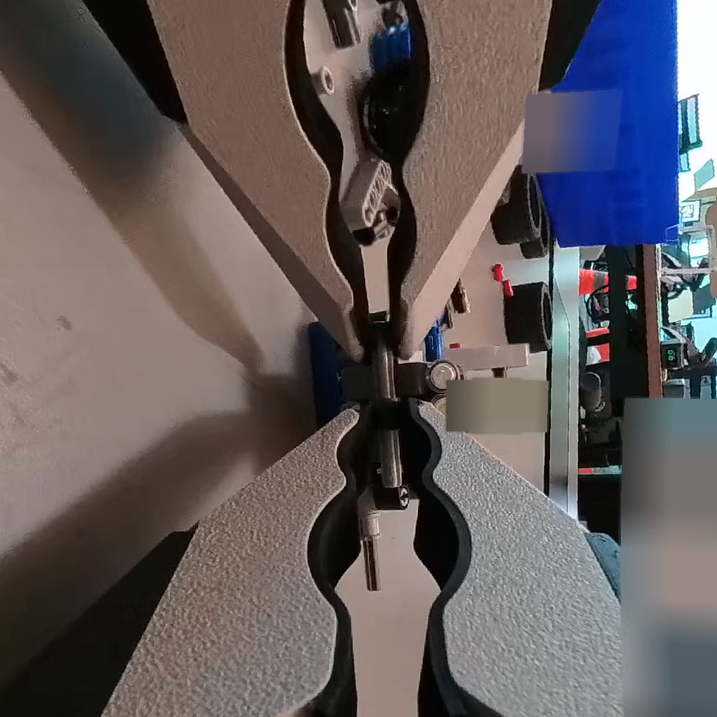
Range to the surface at (94, 431)?
A) 0.115 m B) 0.055 m
Answer: A
What is the direct line distance between the surface at (7, 581) and the surface at (84, 683)?
A) 0.014 m B) 0.036 m C) 0.023 m
Answer: B
how far between the surface at (537, 541) and the surface at (179, 190)
A) 0.062 m B) 0.106 m
Answer: B
i need the depth for the surface at (5, 68)
A) 0.414 m B) 0.113 m C) 0.216 m
Answer: B
Between the surface at (84, 683) and the surface at (179, 190), how much farther out is the latter?
A) 0.050 m B) 0.078 m
Answer: B
Depth-wise, the surface at (193, 401) or the surface at (7, 581): which comes first?
A) the surface at (7, 581) B) the surface at (193, 401)
Answer: A
Please report the distance between the lens and the surface at (537, 541).
A) 0.088 m B) 0.147 m
Answer: A
